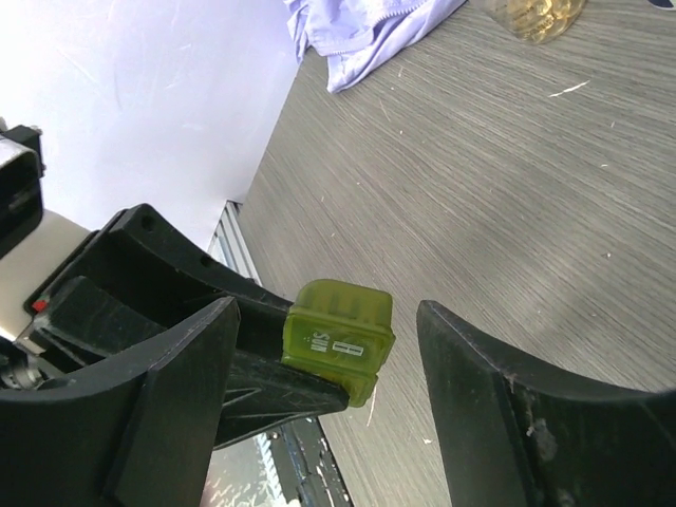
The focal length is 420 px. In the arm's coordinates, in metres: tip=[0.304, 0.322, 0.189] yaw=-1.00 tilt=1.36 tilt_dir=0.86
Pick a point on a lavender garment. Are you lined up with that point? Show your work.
Lavender garment: at (357, 34)
Where the gripper would land if lowered straight down: (374, 315)
Error right in the image ≈ -0.140 m
Error up in the image ≈ 0.352 m
Image right, in the arm's axes = (cos(yaw), sin(yaw)) = (cos(-1.00), sin(-1.00)) = (0.540, -0.841)
Image up, in the arm's axes = (-sin(yaw), cos(yaw)) = (0.841, 0.540)
Move = error right × image right + error up × image up = -0.140 × (0.540, -0.841) + 0.352 × (0.841, 0.540) = (0.220, 0.308) m
New position = tip + move = (0.304, 0.322) + (0.220, 0.308) = (0.524, 0.630) m
Length of the move = √(0.220² + 0.308²) = 0.379 m
Lined up (within 0.02 m)? 0.379 ≥ 0.02, so no
